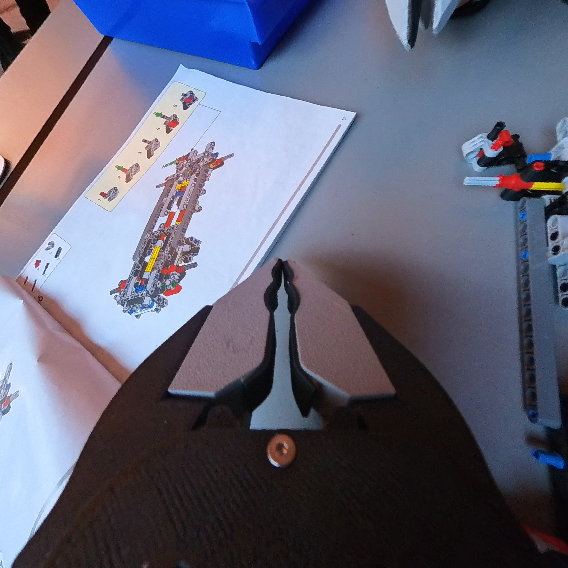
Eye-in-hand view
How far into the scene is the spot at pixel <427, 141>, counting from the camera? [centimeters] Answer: 17.0 centimeters
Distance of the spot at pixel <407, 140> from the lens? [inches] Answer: 6.8 inches
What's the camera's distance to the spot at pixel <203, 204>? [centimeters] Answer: 19.2 centimeters
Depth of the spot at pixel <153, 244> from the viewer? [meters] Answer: 0.190 meters
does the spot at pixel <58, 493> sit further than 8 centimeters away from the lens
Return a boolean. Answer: True
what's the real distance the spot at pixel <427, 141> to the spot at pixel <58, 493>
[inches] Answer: 11.6 inches
